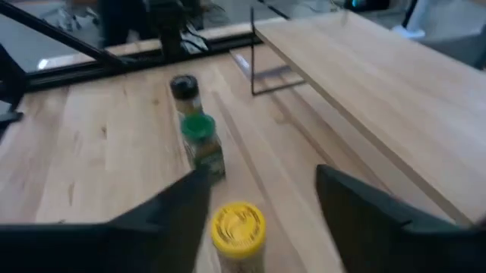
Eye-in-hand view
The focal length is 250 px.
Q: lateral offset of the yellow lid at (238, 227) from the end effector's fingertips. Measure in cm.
left 1.3
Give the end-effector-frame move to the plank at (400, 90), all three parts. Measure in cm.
right 17.0, then up 0.5, then forward 18.4
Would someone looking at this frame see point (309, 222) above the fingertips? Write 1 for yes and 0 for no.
0
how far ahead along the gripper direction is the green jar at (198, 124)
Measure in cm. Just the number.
20.2
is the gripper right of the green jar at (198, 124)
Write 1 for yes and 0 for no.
1
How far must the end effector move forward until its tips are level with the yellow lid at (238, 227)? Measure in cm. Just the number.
7.5
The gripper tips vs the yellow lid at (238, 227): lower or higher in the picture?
higher
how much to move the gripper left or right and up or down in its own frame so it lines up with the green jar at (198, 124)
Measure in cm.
left 6.6, then down 4.3
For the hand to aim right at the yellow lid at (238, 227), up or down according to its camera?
down
